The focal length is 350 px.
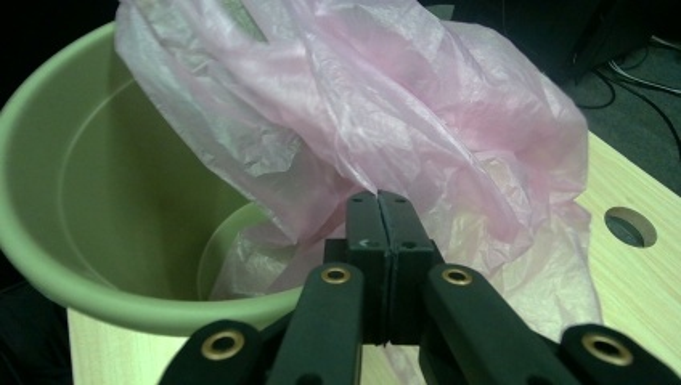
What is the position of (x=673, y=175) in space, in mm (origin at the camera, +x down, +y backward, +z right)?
(-63, -1297, 1247)

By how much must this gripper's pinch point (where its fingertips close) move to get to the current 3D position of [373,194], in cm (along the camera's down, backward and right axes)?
(-0.6, -0.8, 0.3)

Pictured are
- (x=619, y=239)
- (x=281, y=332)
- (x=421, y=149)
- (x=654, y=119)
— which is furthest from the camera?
(x=654, y=119)

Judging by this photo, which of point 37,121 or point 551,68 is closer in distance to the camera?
point 37,121

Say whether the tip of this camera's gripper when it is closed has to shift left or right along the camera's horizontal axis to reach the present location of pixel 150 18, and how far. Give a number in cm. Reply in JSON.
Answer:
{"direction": "left", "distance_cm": 10.1}

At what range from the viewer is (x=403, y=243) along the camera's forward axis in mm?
80

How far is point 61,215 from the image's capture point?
16.2cm

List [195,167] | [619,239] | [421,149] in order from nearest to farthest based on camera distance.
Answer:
[421,149], [195,167], [619,239]

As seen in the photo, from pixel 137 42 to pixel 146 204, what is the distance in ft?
0.400

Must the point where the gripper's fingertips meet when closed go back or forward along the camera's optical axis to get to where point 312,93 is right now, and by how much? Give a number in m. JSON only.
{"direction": "forward", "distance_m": 0.027}

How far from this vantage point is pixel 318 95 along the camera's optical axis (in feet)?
0.452

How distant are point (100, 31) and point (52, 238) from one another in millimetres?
127

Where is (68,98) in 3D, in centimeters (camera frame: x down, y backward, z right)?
(-5.0, -18.4, -14.4)

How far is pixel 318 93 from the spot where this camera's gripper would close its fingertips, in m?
0.055

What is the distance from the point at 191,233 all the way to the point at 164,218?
0.041 m

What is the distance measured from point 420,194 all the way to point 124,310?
0.111 meters

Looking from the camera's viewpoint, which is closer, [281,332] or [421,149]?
[281,332]

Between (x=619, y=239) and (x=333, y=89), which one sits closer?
(x=333, y=89)

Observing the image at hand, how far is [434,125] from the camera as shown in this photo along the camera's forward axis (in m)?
0.135

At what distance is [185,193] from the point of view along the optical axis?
0.943 feet

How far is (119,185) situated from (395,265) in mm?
209

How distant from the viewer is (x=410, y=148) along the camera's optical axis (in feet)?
0.441

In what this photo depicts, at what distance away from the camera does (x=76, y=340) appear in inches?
11.21

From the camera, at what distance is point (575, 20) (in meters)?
1.343

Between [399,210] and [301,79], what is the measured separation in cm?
7.6

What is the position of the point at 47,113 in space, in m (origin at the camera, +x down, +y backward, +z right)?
(-0.039, -0.172, -0.145)

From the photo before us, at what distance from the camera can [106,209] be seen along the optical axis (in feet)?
0.669
